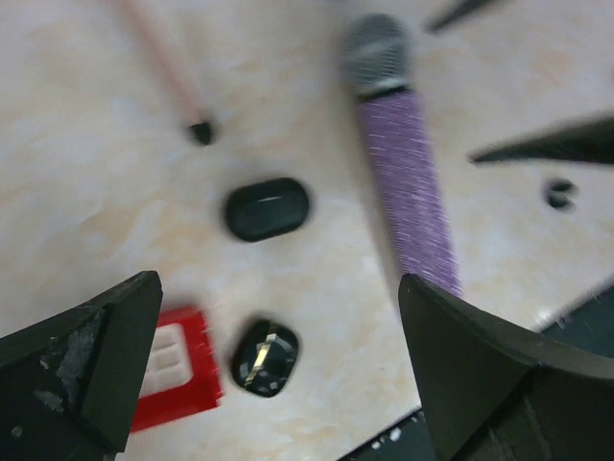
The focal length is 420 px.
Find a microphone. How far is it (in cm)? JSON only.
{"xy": [375, 47], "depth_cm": 27.3}
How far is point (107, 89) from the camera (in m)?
0.279
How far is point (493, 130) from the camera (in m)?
0.351
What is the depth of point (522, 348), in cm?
8.2
